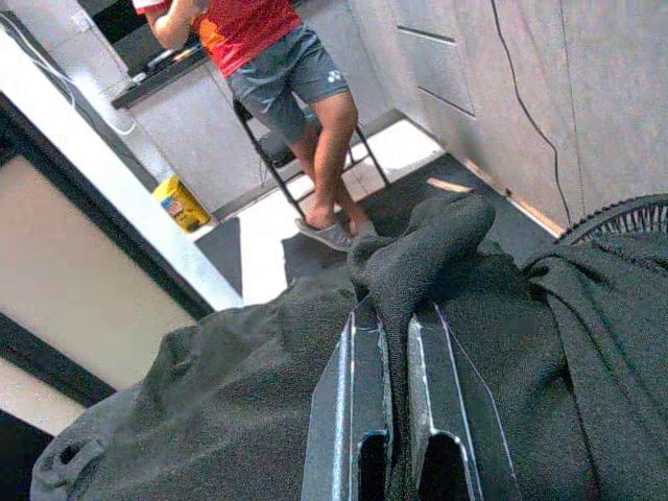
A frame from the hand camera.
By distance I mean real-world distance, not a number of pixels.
A straight line from pixel [77, 353] to pixel [490, 153] would be 113.3 centimetres long.
A straight line from the dark cloth at [418, 245] to pixel [295, 102] would be 127.3 centimetres long.
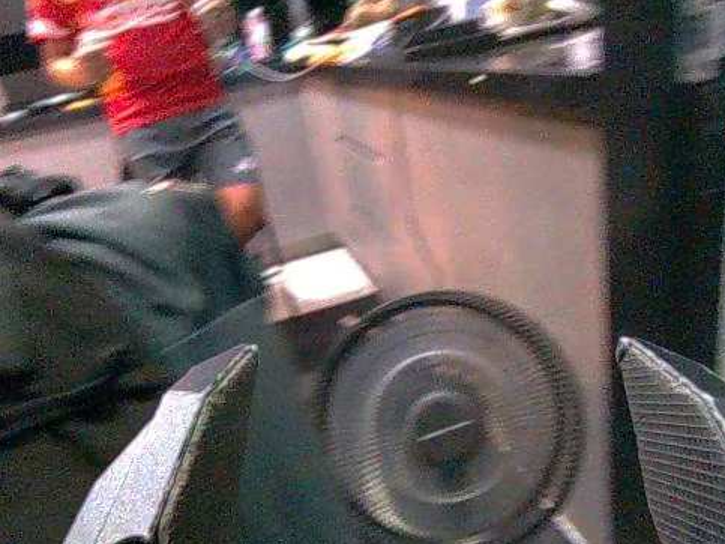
A straight line from pixel [671, 365] to pixel [59, 48] would be 161.0 centimetres long.
A straight line from pixel [626, 370] to pixel [653, 111] would be 42.1 centimetres long.
